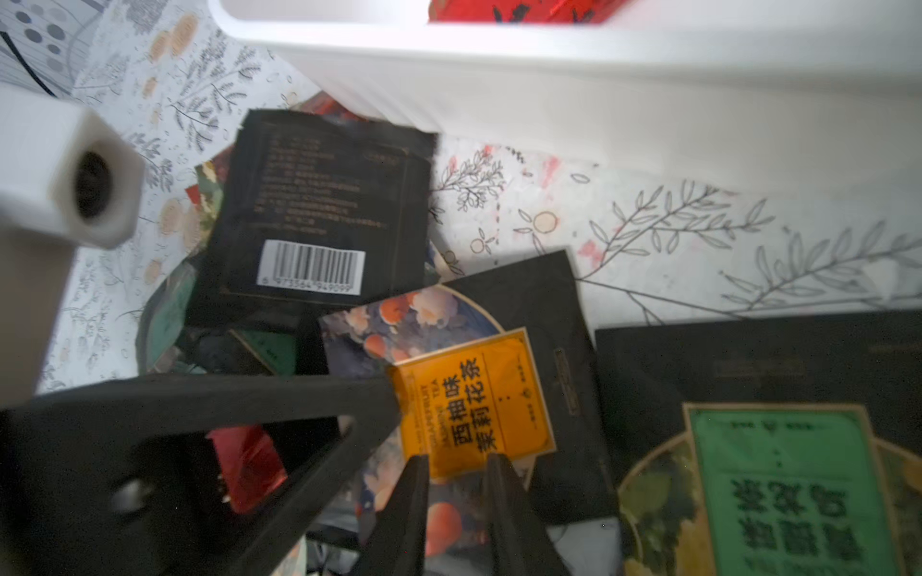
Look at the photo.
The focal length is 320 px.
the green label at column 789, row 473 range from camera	8.1 centimetres
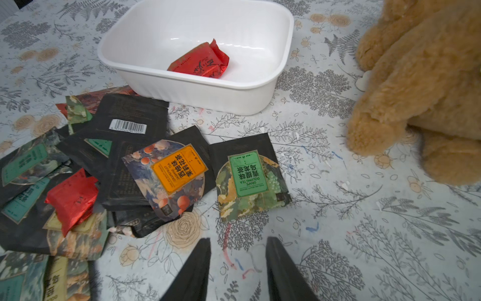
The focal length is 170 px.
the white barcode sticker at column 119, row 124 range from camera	20.0 centimetres
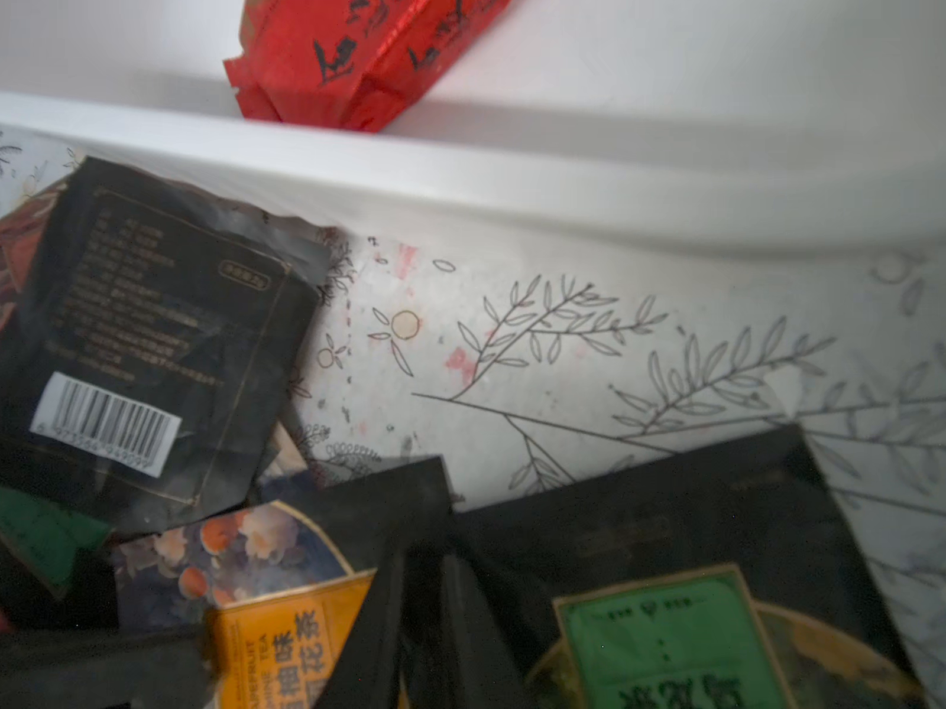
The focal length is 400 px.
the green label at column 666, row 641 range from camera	8.1 centimetres
